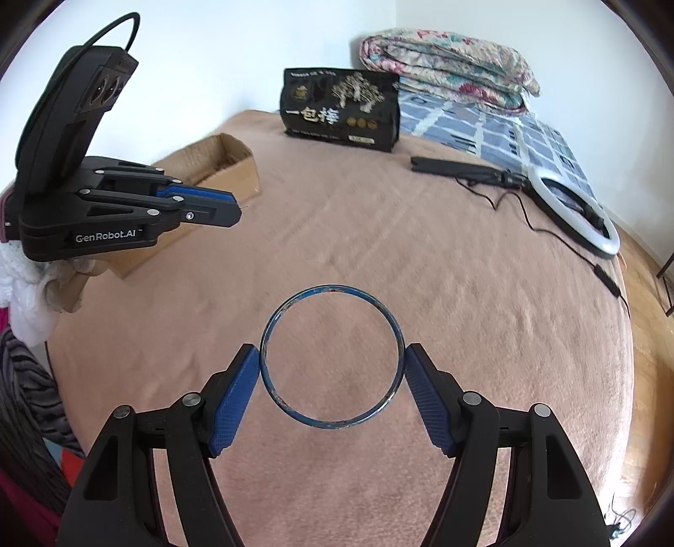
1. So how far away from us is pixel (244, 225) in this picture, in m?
0.312
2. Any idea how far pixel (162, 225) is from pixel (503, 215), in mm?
402
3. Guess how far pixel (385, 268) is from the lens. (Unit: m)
0.260
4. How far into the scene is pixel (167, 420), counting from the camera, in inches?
2.3
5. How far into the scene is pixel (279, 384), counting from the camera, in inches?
7.6
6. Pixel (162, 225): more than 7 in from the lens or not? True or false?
False
